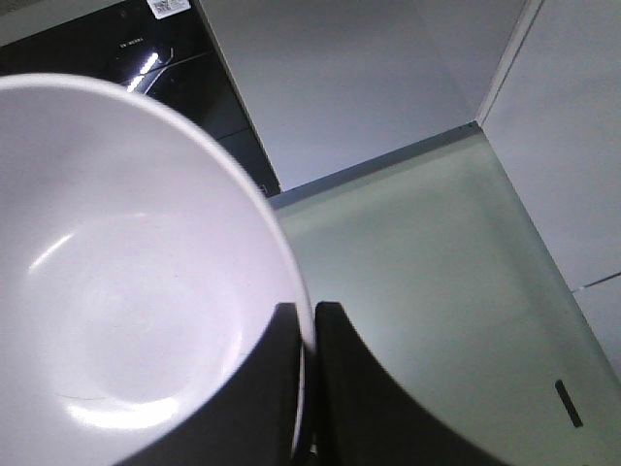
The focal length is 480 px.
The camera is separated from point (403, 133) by 40 in.
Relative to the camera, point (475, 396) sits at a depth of 41 in.
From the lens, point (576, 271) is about 37 in away.
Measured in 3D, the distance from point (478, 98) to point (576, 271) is 15 in.
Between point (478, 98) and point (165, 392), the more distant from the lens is point (478, 98).
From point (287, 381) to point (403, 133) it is 39 in.
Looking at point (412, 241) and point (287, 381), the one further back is point (412, 241).
